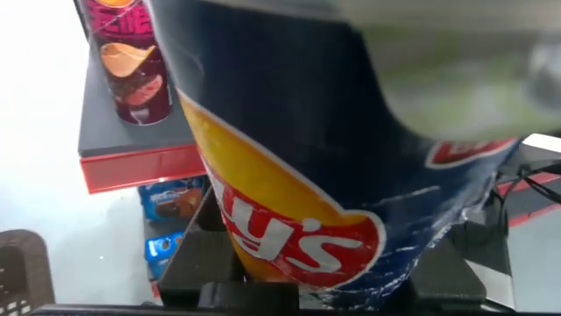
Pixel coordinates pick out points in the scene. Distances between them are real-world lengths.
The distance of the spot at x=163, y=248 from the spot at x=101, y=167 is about 30 cm.
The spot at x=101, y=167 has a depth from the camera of 30 cm.
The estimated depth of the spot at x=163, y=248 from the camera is 55 cm.
